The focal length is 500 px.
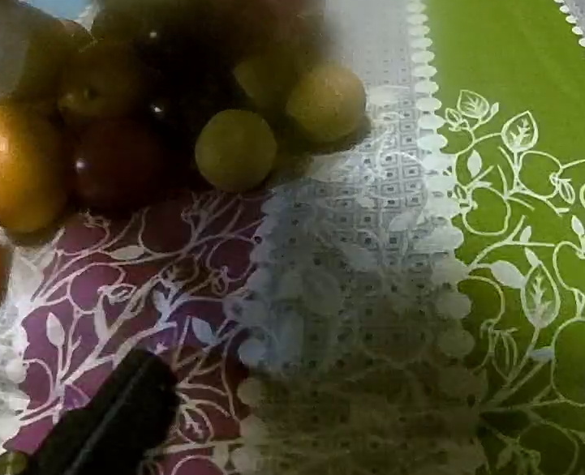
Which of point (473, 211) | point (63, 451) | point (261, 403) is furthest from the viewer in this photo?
point (473, 211)

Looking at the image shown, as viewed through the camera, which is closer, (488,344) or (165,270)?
(488,344)

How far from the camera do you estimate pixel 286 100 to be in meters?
0.142

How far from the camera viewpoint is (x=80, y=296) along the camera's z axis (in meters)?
0.125

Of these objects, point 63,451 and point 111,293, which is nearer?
point 63,451

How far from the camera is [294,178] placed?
14.0 cm

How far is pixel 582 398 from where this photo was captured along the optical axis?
3.64 inches

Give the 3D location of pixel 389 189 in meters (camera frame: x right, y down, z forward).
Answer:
(0.026, -0.013, 0.133)

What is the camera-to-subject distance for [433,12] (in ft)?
0.597

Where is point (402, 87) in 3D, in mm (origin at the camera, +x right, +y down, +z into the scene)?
(36, -50, 157)

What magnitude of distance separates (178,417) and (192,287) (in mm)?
33

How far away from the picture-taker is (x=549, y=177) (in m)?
0.128

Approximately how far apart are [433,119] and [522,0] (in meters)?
0.095

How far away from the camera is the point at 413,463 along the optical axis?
91mm

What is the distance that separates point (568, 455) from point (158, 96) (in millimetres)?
145

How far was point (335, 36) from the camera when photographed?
7.08 inches

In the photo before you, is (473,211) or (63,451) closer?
(63,451)

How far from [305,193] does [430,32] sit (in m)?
0.090

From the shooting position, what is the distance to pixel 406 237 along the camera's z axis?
0.123 m

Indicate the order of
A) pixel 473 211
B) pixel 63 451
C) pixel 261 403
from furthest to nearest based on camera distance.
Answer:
pixel 473 211 > pixel 261 403 > pixel 63 451

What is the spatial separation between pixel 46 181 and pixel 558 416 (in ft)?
0.482

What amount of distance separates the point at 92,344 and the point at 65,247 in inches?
1.37

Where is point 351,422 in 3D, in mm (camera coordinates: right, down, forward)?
(11, 38, 98)
